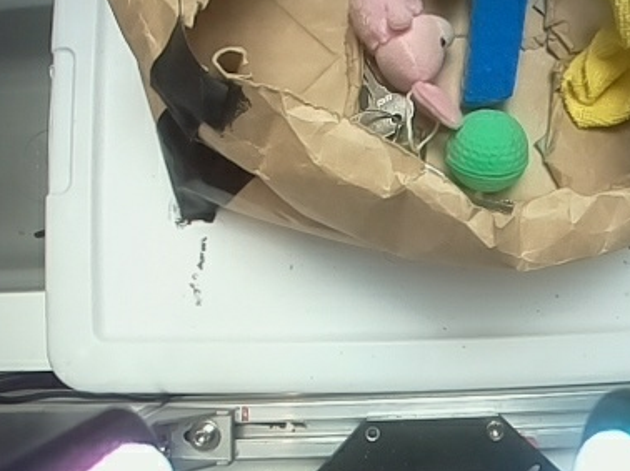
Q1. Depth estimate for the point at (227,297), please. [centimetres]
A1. ~29.3cm.

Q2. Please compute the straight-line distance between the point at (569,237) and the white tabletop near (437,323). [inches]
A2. ~4.1in.

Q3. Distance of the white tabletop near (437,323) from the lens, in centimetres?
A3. ~28.4cm.

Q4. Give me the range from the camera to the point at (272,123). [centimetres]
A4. ~19.5cm.

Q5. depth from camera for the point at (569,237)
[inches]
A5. ~7.6in.

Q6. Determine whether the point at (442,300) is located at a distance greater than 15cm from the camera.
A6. Yes.

